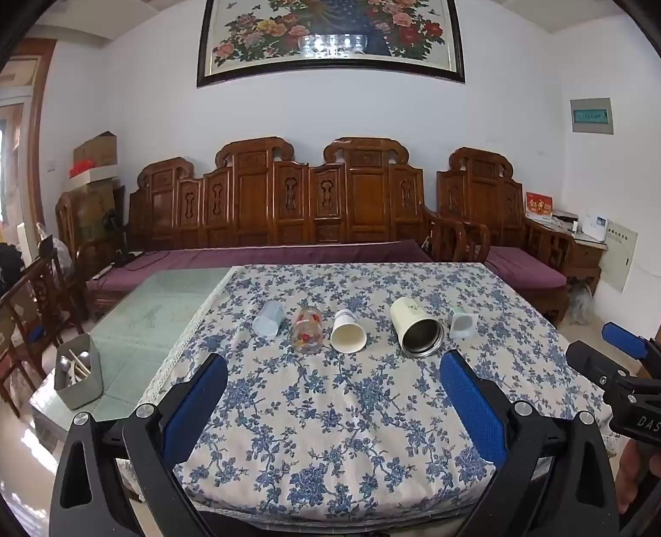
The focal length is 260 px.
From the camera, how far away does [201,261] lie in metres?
1.363

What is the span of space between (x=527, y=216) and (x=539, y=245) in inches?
12.38

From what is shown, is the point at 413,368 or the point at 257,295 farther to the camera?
the point at 257,295

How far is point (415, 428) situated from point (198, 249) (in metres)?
1.660

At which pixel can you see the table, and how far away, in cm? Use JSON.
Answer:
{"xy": [163, 306], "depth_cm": 70.4}

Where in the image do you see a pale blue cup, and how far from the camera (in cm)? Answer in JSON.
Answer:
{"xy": [268, 319], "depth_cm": 56.0}

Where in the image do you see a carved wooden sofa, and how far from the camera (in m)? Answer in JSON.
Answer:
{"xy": [292, 210], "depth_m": 1.582}

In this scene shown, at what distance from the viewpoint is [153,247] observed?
5.302ft

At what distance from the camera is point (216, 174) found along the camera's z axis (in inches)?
61.04

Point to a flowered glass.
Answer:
(308, 336)

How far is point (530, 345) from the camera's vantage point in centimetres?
48.4

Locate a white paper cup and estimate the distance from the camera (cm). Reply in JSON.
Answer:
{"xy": [348, 332], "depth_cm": 51.4}

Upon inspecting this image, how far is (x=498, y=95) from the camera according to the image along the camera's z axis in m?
1.315

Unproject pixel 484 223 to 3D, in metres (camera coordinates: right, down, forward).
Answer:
(1.028, -0.309, 1.539)

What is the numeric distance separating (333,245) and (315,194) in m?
0.341

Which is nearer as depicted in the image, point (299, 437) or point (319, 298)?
point (299, 437)

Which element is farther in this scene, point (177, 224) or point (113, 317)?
point (177, 224)

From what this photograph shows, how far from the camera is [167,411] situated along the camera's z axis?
0.066 m

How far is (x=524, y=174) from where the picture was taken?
58.48 inches

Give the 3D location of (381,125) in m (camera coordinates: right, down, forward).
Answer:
(0.316, -0.909, 1.472)

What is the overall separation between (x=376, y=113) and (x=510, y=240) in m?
1.240

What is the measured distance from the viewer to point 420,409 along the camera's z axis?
375mm

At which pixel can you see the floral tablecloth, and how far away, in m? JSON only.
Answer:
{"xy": [335, 409], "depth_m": 0.389}
